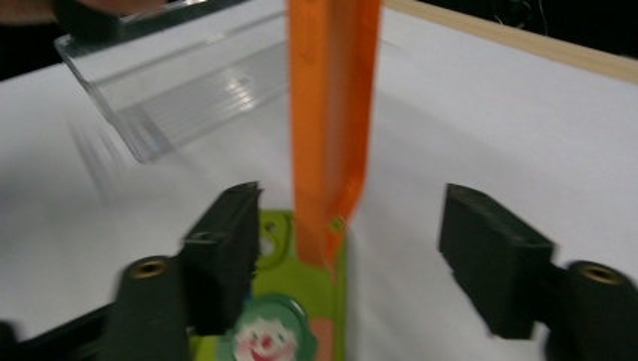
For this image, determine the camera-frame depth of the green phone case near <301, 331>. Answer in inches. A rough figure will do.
~6 in
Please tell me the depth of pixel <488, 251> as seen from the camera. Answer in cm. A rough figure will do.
~7 cm
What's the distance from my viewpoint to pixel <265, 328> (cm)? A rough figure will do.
~16 cm
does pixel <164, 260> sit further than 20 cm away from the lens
no
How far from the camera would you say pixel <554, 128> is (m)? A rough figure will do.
~0.26 m
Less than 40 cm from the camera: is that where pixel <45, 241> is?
yes
